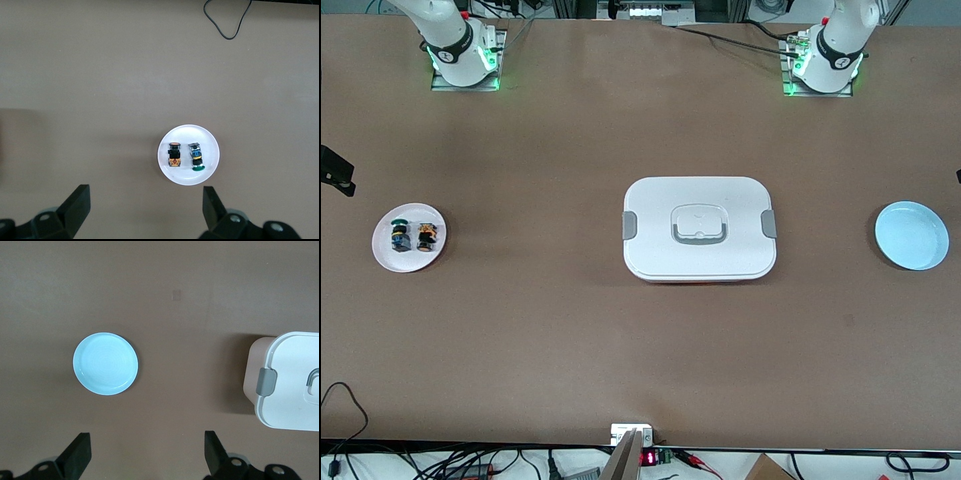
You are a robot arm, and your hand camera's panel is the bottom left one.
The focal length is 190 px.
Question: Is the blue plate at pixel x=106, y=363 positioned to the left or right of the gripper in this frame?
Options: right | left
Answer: left

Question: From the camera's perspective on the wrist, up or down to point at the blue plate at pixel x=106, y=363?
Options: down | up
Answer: up

